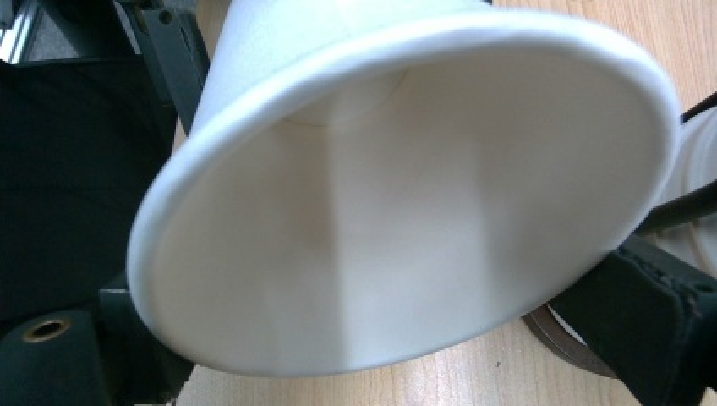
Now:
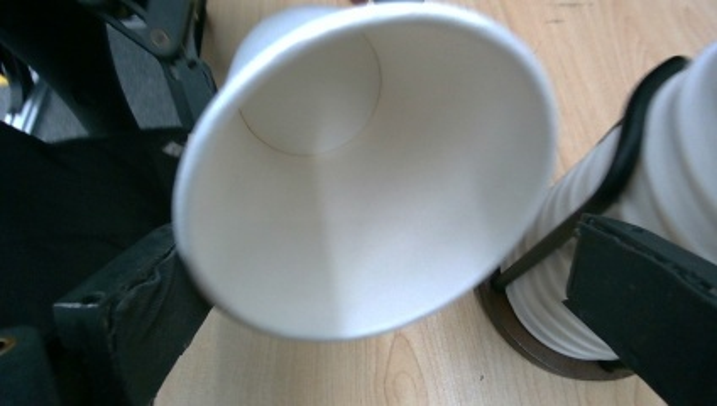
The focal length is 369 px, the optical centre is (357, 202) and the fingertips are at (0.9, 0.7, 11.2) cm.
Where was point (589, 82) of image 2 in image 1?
[657, 38]
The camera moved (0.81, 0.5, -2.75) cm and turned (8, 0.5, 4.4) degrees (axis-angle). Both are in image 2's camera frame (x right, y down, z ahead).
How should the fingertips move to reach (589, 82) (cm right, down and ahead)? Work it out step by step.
In image 1: (657, 38)
Lens distortion: small
Corrected for the turn = (657, 38) rotated by (-8, -0.5, -4.4) degrees = (625, 77)
Parallax in x = 625 - 589 = 36 px
Pixels from centre = 625 - 357 = 268 px
Depth = (focal length · move right - pixels from centre · move ahead) / parallax = (369 · 0.81 - 268 · (-2.75)) / 36 = (298.89 - (-737)) / 36 = 1035.89 / 36 = 28.8 cm
Right of the camera ≈ 18.2 cm
Down from the camera ≈ -9.5 cm
From the fingertips = (right, down, depth) - fingertips = (18.2, -9.5, 28.8) - (0.9, 0.7, 11.2) = (17.3, -10.2, 17.6) cm
Between the fingers? no
